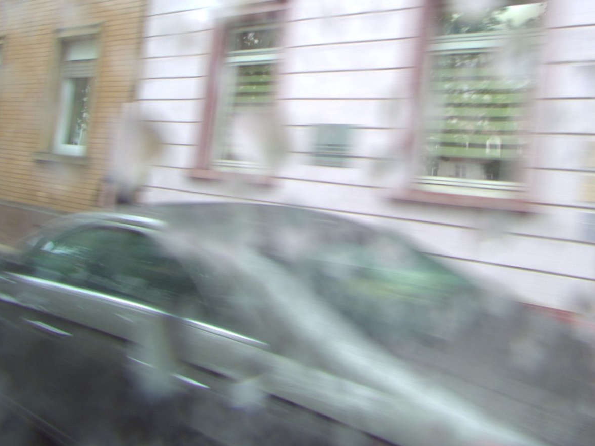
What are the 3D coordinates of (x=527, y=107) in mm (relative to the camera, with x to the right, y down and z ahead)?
(2047, -989, 4250)

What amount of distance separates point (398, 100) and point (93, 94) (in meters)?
5.06

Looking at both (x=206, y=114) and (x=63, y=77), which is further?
(x=63, y=77)

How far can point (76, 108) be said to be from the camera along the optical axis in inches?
348

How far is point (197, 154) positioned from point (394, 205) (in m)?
2.80

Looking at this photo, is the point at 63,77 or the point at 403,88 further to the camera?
the point at 63,77

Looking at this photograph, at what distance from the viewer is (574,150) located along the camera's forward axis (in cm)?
381

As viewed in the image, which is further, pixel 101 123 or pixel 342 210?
pixel 101 123

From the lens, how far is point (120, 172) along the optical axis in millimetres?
6294

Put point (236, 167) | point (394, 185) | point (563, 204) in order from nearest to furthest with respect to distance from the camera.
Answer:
point (563, 204), point (394, 185), point (236, 167)

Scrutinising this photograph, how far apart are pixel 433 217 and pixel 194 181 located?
3181 millimetres

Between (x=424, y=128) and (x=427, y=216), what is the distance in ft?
2.82

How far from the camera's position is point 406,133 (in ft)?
15.4

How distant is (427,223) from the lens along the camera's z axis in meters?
4.53

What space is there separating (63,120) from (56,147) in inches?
17.7

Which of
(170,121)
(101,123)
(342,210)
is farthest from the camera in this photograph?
(101,123)

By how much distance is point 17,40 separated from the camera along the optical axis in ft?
30.3

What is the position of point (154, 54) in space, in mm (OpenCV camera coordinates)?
(-1917, -2209, 7026)

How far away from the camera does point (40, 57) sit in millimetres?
8744

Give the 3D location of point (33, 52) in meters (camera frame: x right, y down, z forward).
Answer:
(-4.41, -2.78, 8.93)

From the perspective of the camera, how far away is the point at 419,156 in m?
4.79

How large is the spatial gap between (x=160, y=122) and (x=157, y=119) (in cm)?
9

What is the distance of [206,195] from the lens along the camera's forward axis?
6.27 meters
